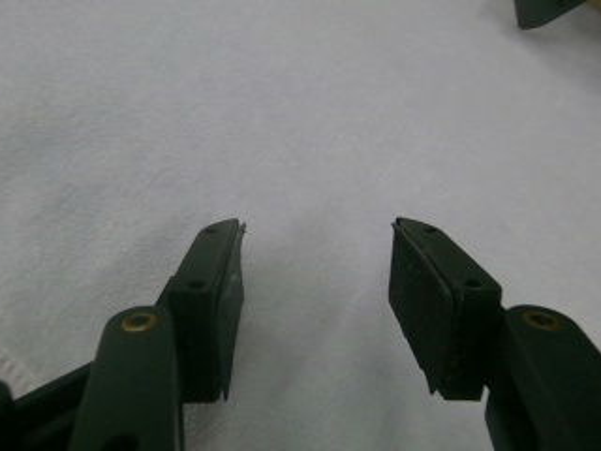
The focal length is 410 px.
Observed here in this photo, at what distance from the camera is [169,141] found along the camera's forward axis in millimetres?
145

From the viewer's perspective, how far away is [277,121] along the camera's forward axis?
0.17 m

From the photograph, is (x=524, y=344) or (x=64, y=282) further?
(x=64, y=282)

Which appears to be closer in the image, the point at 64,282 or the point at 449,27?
the point at 64,282

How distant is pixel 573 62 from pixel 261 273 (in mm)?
272

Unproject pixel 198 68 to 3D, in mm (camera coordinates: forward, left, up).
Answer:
(168, 43, 65)

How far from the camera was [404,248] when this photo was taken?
94mm

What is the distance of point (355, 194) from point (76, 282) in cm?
10.8

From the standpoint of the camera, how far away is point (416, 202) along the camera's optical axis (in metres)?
0.18

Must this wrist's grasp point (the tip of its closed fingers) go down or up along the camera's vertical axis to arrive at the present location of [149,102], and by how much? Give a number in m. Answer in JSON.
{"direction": "up", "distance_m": 0.054}

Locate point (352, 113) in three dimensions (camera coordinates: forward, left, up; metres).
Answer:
(0.190, -0.024, 0.052)

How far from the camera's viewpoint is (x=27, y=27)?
0.498 ft

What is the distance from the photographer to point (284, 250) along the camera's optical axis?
13.8 cm

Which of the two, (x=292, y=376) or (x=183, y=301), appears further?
(x=292, y=376)

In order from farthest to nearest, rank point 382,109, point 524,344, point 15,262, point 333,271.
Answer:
point 382,109 > point 333,271 > point 15,262 > point 524,344

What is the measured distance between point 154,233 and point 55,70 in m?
0.08

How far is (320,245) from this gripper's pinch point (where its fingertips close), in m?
0.03

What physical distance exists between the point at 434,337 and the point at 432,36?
214 mm

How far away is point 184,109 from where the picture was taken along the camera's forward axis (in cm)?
15.6

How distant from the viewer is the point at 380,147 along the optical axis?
18.8 centimetres

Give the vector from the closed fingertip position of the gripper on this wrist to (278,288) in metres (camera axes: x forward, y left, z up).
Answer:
(0.022, 0.011, -0.013)

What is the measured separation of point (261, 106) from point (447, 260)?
116mm

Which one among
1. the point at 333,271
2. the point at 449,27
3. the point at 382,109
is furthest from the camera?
the point at 449,27

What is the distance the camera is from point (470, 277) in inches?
3.02

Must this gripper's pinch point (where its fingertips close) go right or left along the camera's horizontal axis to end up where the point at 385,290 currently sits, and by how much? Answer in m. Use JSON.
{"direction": "right", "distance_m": 0.027}

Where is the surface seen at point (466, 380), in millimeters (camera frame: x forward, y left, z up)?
(76, -30, -29)

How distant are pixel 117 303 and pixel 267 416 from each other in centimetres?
5.4
